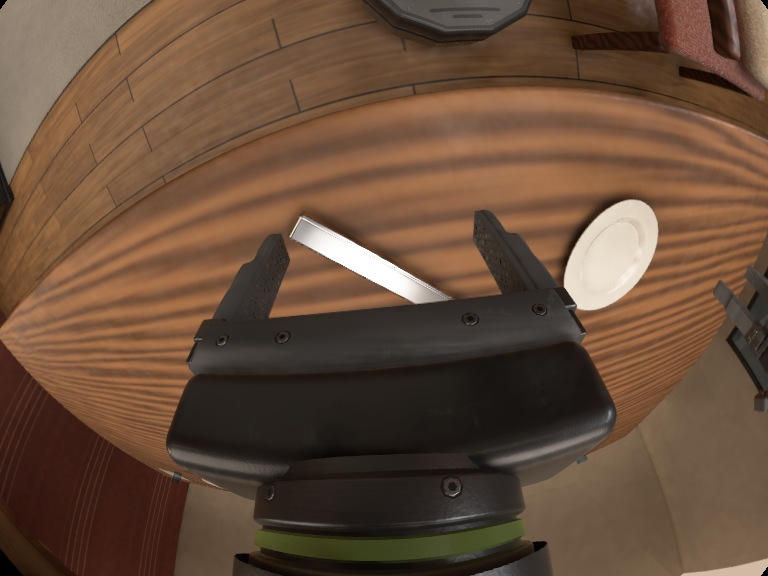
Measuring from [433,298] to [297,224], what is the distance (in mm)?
205

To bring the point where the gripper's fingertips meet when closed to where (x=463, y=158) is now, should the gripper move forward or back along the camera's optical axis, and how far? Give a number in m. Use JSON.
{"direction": "forward", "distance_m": 0.128}

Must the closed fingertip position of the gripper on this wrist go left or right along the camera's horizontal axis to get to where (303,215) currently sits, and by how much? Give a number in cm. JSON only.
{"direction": "left", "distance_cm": 8.9}

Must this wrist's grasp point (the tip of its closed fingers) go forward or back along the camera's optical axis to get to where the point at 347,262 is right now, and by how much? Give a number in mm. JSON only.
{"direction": "forward", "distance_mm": 189}

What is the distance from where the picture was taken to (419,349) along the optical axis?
0.218 feet

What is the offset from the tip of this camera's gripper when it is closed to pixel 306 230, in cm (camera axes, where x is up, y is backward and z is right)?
(3.6, -15.9, -8.7)

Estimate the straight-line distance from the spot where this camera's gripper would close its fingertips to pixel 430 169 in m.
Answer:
0.18

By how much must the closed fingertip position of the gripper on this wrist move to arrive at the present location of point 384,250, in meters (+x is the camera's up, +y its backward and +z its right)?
(0.017, -0.201, 0.004)

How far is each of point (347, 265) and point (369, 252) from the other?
0.03 meters

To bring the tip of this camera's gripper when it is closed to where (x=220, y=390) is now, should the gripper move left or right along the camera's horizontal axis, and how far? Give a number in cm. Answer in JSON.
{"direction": "left", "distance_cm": 3.8}

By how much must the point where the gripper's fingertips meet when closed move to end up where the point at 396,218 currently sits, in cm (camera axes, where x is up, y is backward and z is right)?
(5.2, -17.4, 1.8)

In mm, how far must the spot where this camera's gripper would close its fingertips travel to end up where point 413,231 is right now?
193

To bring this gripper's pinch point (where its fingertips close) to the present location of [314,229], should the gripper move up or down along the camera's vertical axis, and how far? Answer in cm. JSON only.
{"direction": "up", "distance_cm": 3.7}

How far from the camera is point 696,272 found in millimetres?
404

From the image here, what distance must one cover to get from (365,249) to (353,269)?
32 mm

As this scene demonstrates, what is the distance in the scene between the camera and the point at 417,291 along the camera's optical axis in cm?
38.3

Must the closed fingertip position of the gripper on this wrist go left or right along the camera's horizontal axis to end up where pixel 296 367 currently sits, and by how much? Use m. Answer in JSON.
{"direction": "left", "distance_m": 0.018}

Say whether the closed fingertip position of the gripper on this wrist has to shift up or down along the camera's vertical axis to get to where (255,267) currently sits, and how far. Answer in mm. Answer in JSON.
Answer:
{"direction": "down", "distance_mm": 21}

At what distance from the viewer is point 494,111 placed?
0.25 m

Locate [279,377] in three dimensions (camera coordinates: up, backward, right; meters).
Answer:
(-0.022, -0.063, -0.025)
